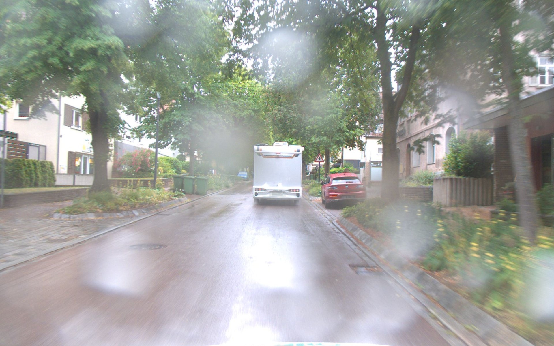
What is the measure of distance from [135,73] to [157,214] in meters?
6.55

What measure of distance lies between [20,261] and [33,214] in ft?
23.1

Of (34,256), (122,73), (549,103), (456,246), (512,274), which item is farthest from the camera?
(122,73)

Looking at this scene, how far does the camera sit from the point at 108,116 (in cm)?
1635

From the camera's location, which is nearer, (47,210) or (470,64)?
(470,64)

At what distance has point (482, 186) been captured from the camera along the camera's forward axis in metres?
19.2

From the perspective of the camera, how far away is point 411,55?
40.6 feet

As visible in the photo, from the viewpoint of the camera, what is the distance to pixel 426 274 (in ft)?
22.2

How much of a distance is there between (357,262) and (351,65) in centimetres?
788

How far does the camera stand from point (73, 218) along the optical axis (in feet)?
44.1

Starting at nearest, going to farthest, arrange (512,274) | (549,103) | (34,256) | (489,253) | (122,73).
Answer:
(512,274)
(489,253)
(34,256)
(549,103)
(122,73)

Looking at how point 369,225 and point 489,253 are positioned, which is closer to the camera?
point 489,253

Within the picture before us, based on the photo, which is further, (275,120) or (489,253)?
(275,120)

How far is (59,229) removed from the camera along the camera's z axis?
1153 centimetres

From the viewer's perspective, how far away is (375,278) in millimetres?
7082

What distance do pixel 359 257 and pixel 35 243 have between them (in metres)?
6.70

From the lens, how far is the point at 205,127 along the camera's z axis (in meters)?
32.2

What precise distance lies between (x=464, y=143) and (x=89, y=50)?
591 inches

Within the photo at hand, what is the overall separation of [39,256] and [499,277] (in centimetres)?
750

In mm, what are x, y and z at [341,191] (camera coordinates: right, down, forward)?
(2564, 854, 19786)

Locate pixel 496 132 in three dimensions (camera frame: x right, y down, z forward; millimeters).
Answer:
(8807, -1463, 19100)

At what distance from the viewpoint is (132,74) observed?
1972 cm

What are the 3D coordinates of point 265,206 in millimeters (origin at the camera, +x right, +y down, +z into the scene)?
(-736, 1552, 20722)
